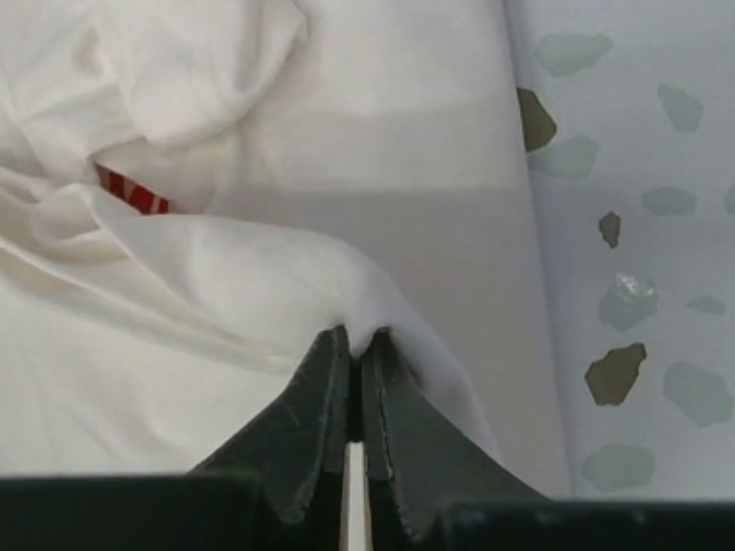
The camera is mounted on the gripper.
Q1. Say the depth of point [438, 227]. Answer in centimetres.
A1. 19.5cm

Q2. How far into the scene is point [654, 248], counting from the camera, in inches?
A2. 7.1in

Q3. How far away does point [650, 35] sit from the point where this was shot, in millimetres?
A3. 165mm

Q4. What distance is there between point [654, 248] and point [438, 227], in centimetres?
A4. 5.3cm

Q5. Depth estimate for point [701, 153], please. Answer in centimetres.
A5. 17.0cm

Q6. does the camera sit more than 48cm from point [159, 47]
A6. nope

